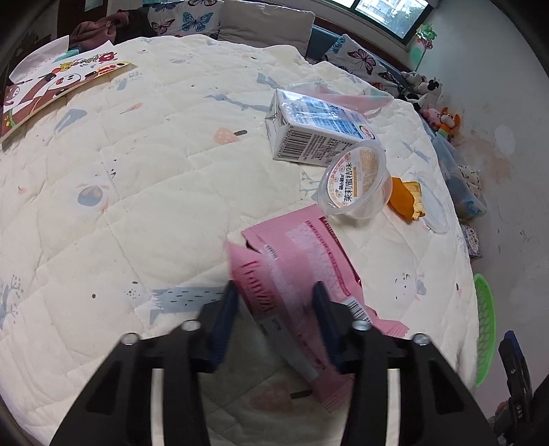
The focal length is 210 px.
Which one is closer to the lens, the surface at column 390, row 163 or the bed at column 137, row 206, in this image? -> The bed at column 137, row 206.
Which one is closer to the lens, the pink wrapper at column 302, row 271 or the surface at column 187, row 105, in this image? -> The pink wrapper at column 302, row 271.
Which one is closer to the lens, the surface at column 408, row 210 or the surface at column 118, row 219, in this image? -> The surface at column 118, row 219.
Which one is closer to the lens, the surface at column 210, row 368 or the surface at column 370, row 225, in this image? -> The surface at column 210, row 368.
